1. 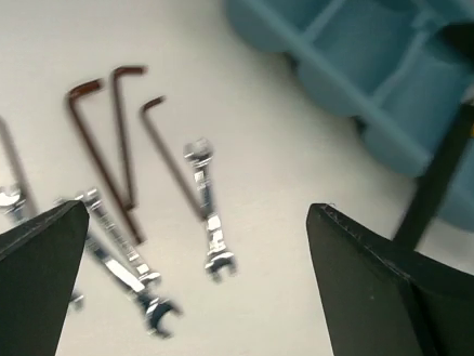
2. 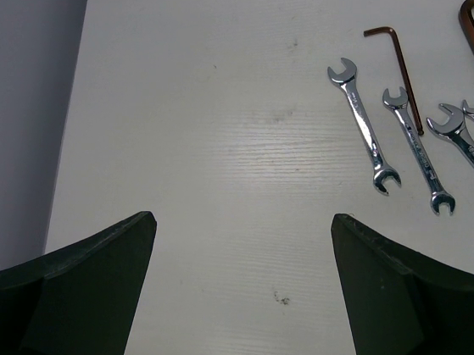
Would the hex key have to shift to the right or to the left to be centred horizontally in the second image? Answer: left
